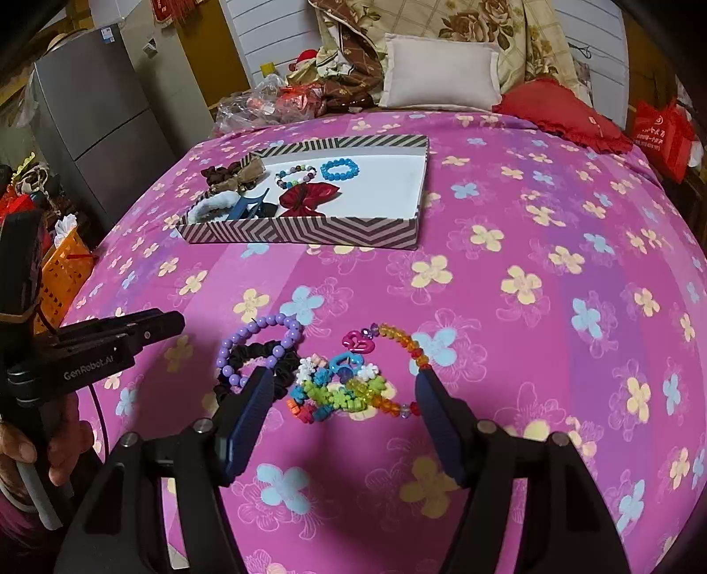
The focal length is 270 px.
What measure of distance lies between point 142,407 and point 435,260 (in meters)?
0.319

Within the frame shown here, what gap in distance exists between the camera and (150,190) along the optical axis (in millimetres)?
636

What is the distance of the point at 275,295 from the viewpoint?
24.8 centimetres

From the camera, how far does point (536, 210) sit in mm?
245

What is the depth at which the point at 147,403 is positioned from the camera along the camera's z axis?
20.2 centimetres

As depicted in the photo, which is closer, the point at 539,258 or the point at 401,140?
the point at 539,258

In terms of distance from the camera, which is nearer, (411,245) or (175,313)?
(175,313)

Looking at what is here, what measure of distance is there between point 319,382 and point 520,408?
0.454ft

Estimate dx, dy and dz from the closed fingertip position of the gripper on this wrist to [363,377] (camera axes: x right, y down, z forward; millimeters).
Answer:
(13, 12, 42)

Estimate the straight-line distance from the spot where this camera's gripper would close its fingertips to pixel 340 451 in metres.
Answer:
0.062

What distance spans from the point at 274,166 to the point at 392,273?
356 millimetres

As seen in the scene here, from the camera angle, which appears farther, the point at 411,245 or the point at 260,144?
the point at 260,144

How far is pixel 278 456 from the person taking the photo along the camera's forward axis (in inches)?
6.19

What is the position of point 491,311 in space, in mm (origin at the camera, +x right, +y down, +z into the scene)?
(117, 8, 187)

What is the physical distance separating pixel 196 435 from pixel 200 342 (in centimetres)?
18.9

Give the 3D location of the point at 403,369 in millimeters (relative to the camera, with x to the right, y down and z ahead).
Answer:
(43, 46, 178)

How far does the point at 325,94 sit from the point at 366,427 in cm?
100.2

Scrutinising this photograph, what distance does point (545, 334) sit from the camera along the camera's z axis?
0.535 feet

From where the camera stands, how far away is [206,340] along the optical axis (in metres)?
0.234

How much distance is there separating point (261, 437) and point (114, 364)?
0.110m

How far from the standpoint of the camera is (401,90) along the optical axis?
0.667m

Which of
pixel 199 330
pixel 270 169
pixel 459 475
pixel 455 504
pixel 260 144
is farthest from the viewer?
pixel 260 144

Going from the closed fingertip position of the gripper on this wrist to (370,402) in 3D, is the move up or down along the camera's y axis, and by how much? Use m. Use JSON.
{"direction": "down", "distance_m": 0.027}

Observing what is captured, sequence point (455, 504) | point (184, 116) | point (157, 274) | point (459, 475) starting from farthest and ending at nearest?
1. point (184, 116)
2. point (157, 274)
3. point (455, 504)
4. point (459, 475)

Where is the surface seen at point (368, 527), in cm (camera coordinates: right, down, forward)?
(1.6, 13.3, 11.8)

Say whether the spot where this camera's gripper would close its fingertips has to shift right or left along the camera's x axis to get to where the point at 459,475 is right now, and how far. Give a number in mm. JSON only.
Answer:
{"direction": "right", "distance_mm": 34}

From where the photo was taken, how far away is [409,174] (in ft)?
1.083
